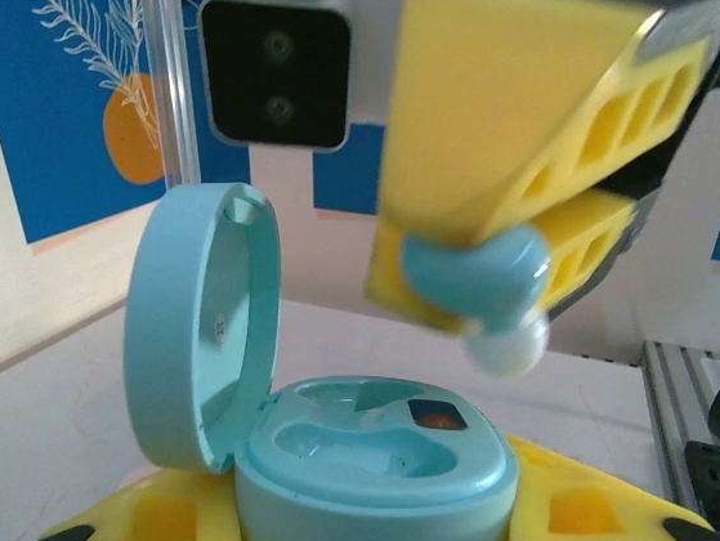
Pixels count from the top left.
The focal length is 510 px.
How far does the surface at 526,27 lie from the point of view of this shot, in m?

0.063 m

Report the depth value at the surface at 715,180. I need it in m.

0.578 m

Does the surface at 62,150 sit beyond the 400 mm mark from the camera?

Yes

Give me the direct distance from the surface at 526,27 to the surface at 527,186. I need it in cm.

2.0 cm

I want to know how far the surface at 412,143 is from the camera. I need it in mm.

66 mm

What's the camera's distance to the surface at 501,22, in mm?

64 mm

